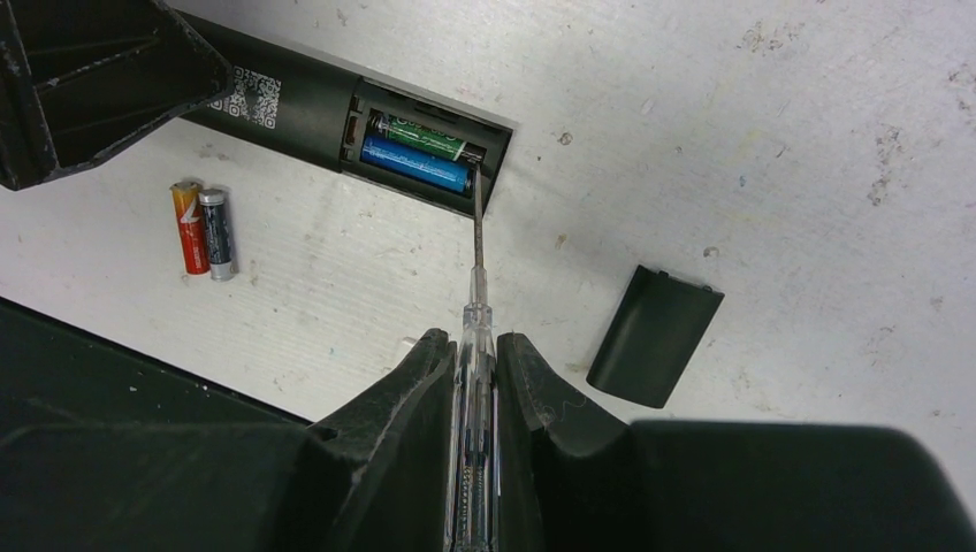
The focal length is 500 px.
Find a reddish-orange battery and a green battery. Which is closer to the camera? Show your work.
Reddish-orange battery: pixel (184, 189), depth ≈ 21.7 cm
Green battery: pixel (395, 129), depth ≈ 19.2 cm
Comparison: 19.2 < 21.7
Closer: green battery
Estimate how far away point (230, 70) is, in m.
0.184
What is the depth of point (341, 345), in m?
0.253
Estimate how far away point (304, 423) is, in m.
0.279
